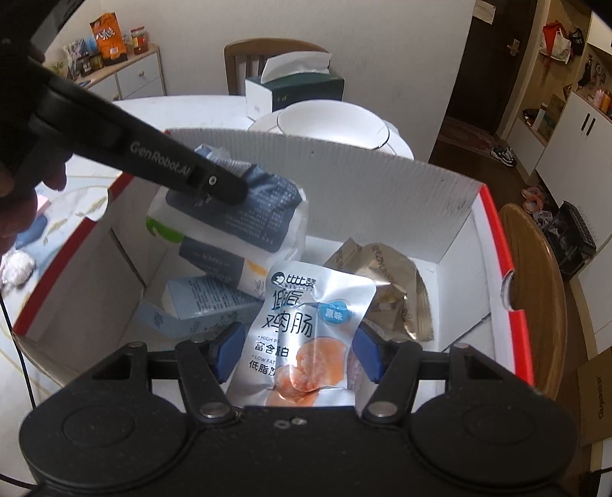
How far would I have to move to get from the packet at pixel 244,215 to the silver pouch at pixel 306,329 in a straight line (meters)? 0.083 m.
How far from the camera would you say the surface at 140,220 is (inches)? 8.1 in.
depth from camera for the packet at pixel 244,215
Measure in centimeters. 17.7 cm.
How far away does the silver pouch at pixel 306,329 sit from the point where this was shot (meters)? 0.138 m.
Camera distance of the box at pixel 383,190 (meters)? 0.221 m.
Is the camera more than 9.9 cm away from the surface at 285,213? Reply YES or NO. YES.
